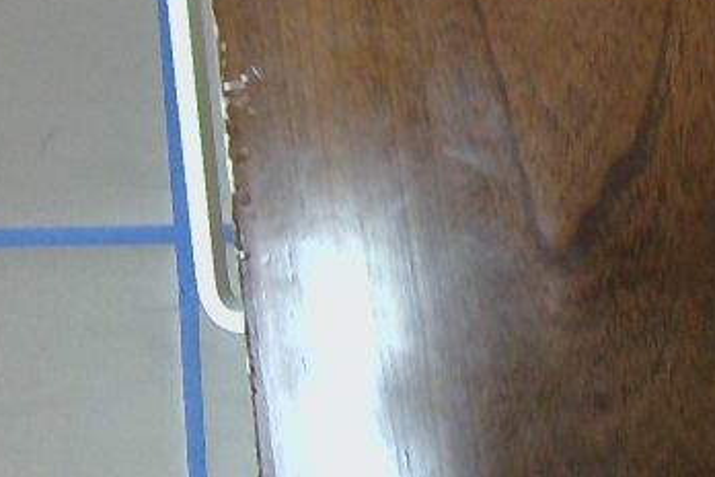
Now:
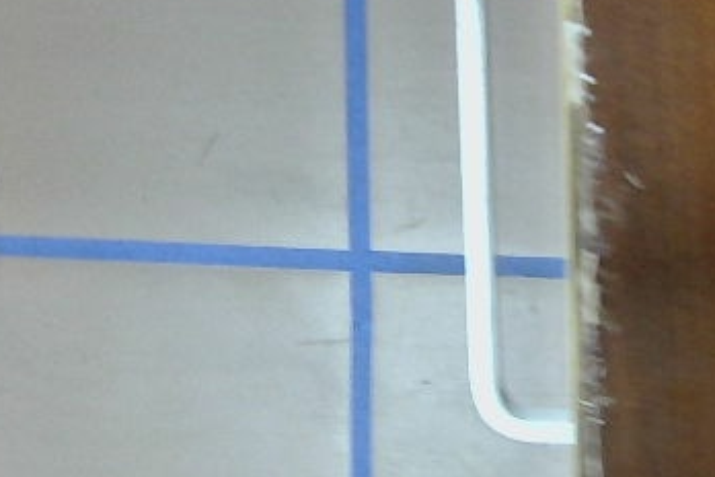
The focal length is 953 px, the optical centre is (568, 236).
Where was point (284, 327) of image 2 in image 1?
[118, 298]
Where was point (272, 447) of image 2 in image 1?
[113, 406]
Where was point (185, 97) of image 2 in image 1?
[28, 102]
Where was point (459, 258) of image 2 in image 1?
hidden
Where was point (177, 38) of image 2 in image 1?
[20, 52]
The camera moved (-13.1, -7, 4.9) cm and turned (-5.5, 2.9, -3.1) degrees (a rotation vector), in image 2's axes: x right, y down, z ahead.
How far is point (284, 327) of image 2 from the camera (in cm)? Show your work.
Match in image 1: (118, 298)
Lens distortion: small
Without the rotation = (118, 298) rotated by (5.5, -2.9, 3.1) degrees = (57, 180)
Shift in x = 57 − 284 = -227 px
Pixels from centre = 57 − 568 = -511 px
Depth = (focal length × move right − pixels from centre × move ahead) ÷ shift = (953 × (-13.1) − (-511) × 4.9) ÷ (-227) = (-12484.3 − (-2503.9)) ÷ (-227) = -9980.4 ÷ (-227) = 44.0 cm
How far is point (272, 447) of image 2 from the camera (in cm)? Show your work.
Match in image 1: (113, 406)
Lens distortion: small
Without the rotation = (113, 406) rotated by (5.5, -2.9, 3.1) degrees = (52, 290)
Shift in x = 52 − 272 = -220 px
Pixels from centre = 52 − 568 = -516 px
Depth = (focal length × move right − pixels from centre × move ahead) ÷ shift = (953 × (-13.1) − (-516) × 4.9) ÷ (-220) = (-12484.3 − (-2528.4)) ÷ (-220) = -9955.9 ÷ (-220) = 45.3 cm
